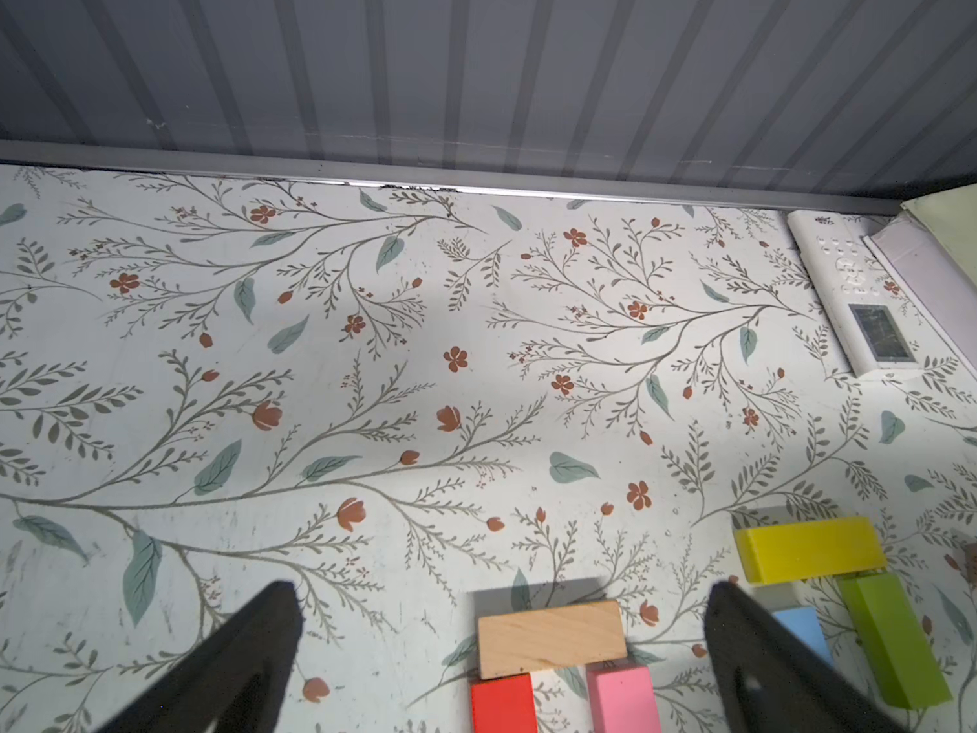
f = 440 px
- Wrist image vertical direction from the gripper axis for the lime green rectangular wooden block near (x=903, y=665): Down.
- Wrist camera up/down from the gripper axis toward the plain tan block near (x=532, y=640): Down.
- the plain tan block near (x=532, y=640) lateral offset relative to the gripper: Right 16 mm.
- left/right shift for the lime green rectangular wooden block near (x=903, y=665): Right 225 mm.
